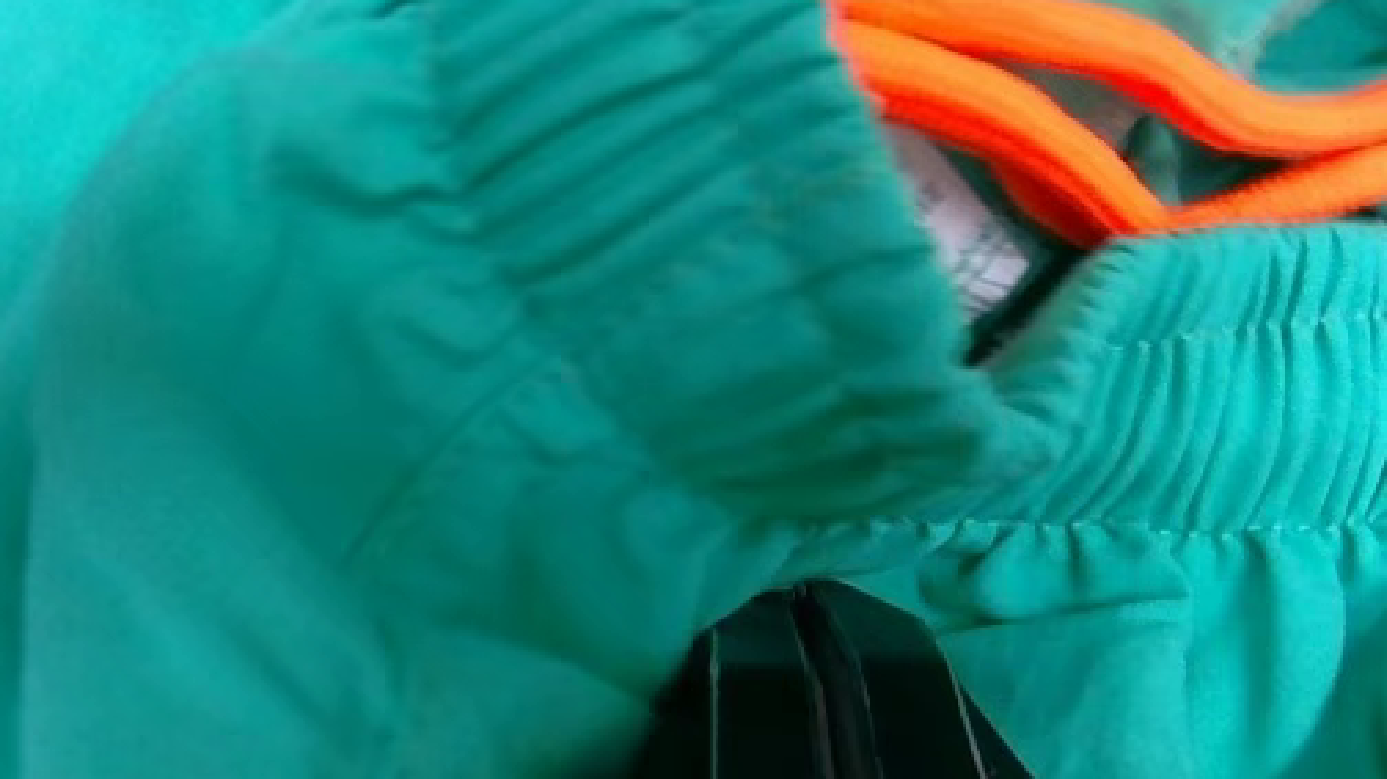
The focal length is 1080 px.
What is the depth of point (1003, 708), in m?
0.093
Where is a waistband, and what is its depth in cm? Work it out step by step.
Pixel: (1289, 392)
Opposite edges: (1284, 231), (1291, 525)
Apparent size = sqrt((1291 - 1284)^2 + (525 - 231)^2) = 294 px
Actual size ≈ 2.7 cm
Depth = focal length * actual size / apparent size = 1080 * 2.7 / 294 = 9.9 cm
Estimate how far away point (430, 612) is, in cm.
7.6
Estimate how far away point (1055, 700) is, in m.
0.092
